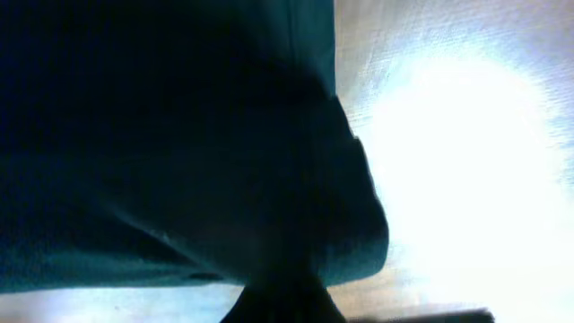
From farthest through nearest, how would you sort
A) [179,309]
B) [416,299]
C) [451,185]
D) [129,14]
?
[179,309] > [416,299] > [451,185] > [129,14]

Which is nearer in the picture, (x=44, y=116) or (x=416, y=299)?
(x=44, y=116)

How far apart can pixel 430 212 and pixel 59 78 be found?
258 mm

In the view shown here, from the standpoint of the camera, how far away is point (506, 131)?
0.181m

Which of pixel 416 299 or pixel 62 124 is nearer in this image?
pixel 62 124

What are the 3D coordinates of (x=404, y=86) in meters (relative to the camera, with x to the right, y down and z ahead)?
(0.070, -0.043, 0.168)

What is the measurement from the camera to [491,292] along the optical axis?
10.66 inches

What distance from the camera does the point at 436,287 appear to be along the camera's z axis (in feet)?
0.883

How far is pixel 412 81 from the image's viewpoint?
0.166 m

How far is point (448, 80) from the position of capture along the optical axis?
0.165m

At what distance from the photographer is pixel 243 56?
0.160 meters

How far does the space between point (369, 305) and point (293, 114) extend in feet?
0.719

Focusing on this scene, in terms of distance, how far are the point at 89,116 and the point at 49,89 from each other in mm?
24

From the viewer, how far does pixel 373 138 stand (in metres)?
0.187

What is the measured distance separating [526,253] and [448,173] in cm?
12.0

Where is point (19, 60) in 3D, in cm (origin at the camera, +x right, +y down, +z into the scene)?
(-14.5, -5.5, 15.8)

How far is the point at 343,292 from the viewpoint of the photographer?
0.277 meters
